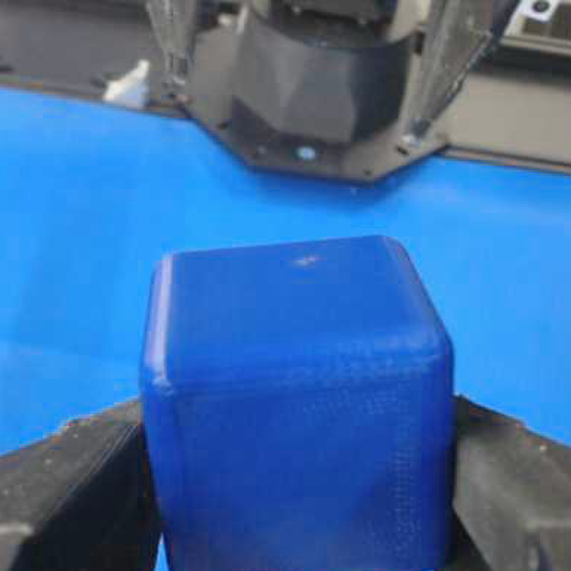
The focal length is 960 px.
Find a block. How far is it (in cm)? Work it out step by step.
Position in the image: (296, 428)
Opposite edges: (145, 427), (453, 400)
Size in pixels = √((453 − 145)² + (427 − 400)²) = 309 px
Physical size ≈ 3.9 cm
Distance = focal length × physical size / size in pixels = 960 × 3.9 / 309 = 12.1 cm
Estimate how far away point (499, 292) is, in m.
0.610
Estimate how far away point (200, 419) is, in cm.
11.8
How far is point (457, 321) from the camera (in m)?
0.591
